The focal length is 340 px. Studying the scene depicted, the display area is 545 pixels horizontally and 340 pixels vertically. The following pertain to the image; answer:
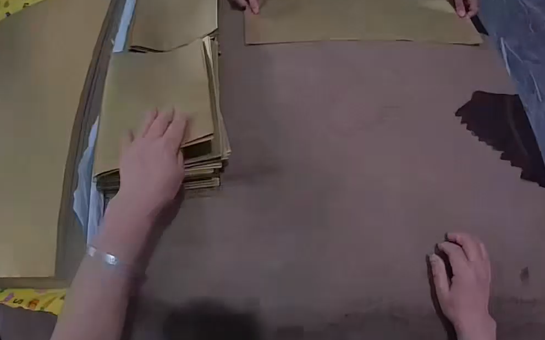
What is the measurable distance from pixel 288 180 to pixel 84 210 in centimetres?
29.1

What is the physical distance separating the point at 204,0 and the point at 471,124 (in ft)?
1.852

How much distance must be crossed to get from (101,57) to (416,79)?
56.4 cm

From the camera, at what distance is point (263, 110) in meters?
0.536

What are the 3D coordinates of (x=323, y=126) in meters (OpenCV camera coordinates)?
(0.076, -0.066, 0.508)

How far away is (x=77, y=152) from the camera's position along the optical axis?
432mm

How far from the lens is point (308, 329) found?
1.269ft

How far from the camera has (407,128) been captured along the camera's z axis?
0.502 meters

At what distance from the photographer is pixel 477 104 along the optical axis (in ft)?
1.747

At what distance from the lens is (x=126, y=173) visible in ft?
1.240

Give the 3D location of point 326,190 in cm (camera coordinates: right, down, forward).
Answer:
(7.5, 2.7, 46.3)

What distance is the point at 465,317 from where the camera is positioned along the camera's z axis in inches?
13.68

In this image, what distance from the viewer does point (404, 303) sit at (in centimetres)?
39.7

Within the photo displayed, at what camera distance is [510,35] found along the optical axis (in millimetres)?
1330

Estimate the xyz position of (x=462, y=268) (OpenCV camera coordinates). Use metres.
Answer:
(0.248, 0.121, 0.374)
